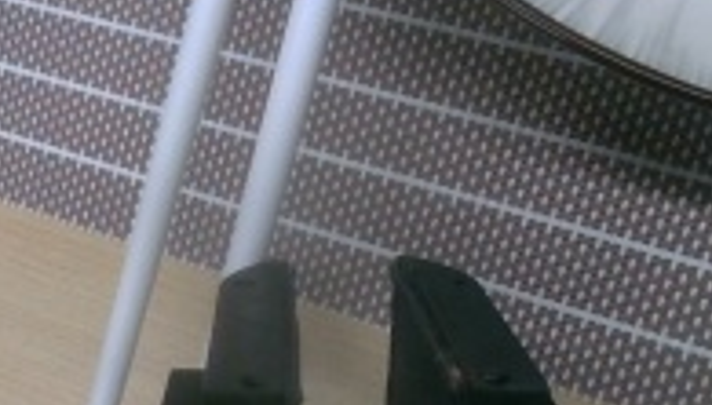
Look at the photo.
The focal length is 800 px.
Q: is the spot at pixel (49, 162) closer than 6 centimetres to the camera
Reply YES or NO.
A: NO
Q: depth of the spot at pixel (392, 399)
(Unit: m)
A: 0.096
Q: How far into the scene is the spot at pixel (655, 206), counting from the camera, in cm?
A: 13.2
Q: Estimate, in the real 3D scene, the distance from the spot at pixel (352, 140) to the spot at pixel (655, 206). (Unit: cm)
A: 5.0
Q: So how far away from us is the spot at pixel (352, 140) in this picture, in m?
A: 0.140
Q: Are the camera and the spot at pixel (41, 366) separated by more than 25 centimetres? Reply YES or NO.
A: NO
